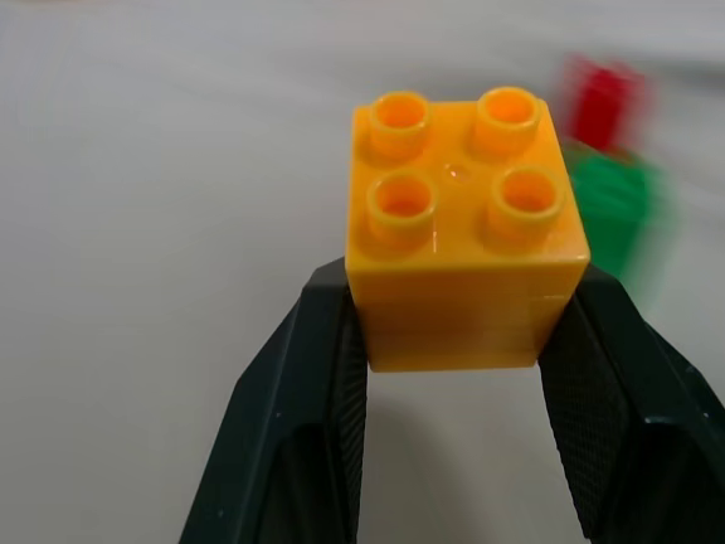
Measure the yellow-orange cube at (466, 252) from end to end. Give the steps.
Physical size ~ 4.6 cm
Endpoints: (460, 102), (472, 368)
Apparent size = sqrt((472 - 460)**2 + (368 - 102)**2) = 266 px
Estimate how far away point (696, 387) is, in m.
0.061
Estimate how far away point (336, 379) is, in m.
0.063
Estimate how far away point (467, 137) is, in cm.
8.1
